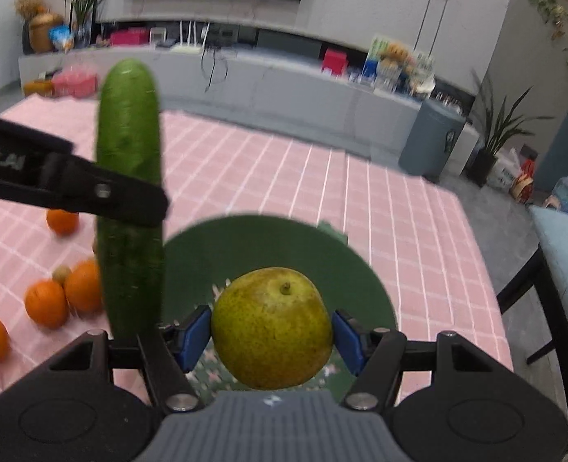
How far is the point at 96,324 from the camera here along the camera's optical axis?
0.24 m

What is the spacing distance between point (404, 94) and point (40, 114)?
1.74 m

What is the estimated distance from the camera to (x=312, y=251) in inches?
10.81

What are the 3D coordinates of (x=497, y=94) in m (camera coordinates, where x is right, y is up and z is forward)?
(1.375, 0.879, 1.473)

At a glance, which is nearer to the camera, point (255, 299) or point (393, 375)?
point (393, 375)

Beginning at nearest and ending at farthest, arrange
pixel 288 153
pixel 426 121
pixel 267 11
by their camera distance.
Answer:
pixel 288 153 < pixel 426 121 < pixel 267 11

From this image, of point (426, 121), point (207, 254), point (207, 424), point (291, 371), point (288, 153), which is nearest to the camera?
point (207, 424)

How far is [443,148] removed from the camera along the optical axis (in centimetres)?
134.4

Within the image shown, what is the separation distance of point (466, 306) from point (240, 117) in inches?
60.98

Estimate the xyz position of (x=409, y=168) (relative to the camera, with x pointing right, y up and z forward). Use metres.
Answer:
(0.662, 0.334, 1.515)

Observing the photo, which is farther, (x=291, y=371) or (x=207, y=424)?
(x=291, y=371)

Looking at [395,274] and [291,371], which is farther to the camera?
[395,274]

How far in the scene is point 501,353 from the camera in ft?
0.97

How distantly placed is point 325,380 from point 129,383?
168 millimetres

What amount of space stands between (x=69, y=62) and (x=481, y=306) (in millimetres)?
2554

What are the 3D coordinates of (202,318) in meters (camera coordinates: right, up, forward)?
(-0.031, -0.034, 0.113)

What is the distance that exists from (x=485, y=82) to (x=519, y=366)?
1.61 m

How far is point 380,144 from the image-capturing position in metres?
1.65

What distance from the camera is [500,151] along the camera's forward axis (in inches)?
63.77

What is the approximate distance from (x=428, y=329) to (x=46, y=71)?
2.71 meters

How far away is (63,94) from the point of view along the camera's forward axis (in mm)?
1511

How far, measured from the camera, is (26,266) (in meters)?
0.26

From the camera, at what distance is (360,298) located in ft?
0.81
